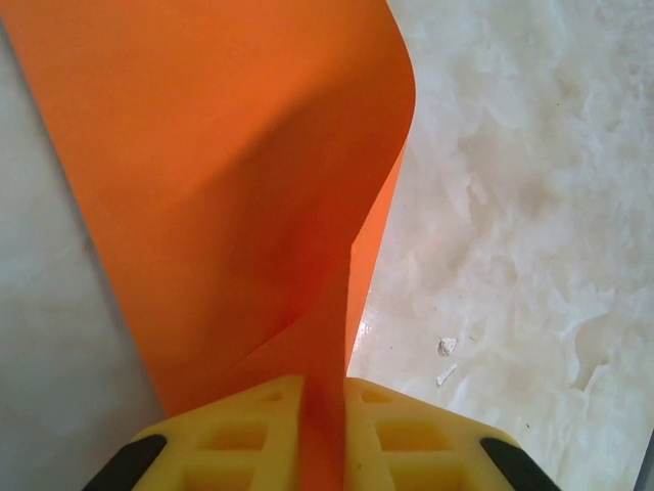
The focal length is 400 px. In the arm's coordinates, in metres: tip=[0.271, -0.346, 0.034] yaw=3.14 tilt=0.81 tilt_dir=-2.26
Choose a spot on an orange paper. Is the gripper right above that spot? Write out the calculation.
Orange paper: at (228, 133)
Where the gripper would land: (323, 395)
Gap right in the picture ≈ -0.020 m
Gap up in the picture ≈ 0.066 m
Picture right, in the arm's axes = (cos(yaw), sin(yaw)) = (cos(3.14), sin(3.14)) = (-1.000, 0.002)
Picture up, in the arm's axes = (-sin(yaw), cos(yaw)) = (-0.002, -1.000)
Move = gap right · picture right + gap up · picture up = -0.020 · (-1.000, 0.002) + 0.066 · (-0.002, -1.000) = (0.020, -0.066) m
Target = tip + move = (0.271, -0.346) + (0.020, -0.066) = (0.291, -0.412) m
Length of the move = √(0.020² + (-0.066)²) = 0.069 m
Lined up (within 0.02 m)? 0.069 ≥ 0.02, so no
